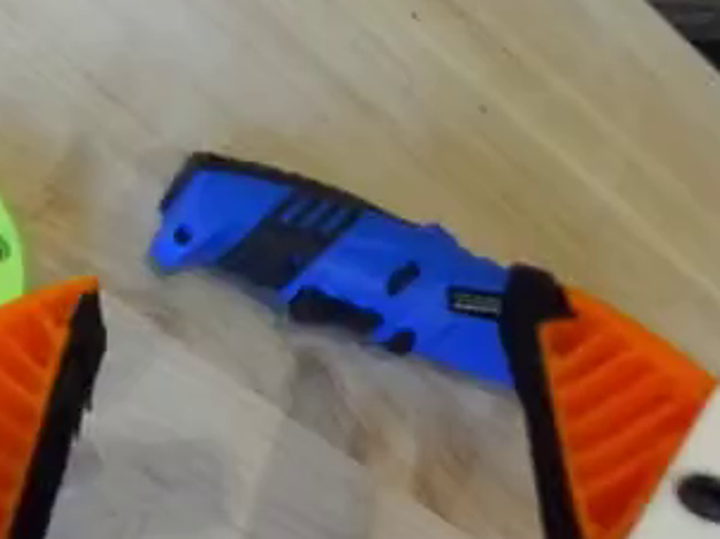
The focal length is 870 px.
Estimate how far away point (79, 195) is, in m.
0.31
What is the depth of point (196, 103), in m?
0.33
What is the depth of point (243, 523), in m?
0.31
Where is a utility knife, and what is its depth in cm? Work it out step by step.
Pixel: (340, 286)
Edges: (328, 325), (371, 204)
Span in pixels = √((371 − 328)² + (325 − 204)²) = 128 px
Real span ≈ 4.6 cm
Depth = focal length × real span / span in pixels = 870 × 4.6 / 128 = 31.3 cm
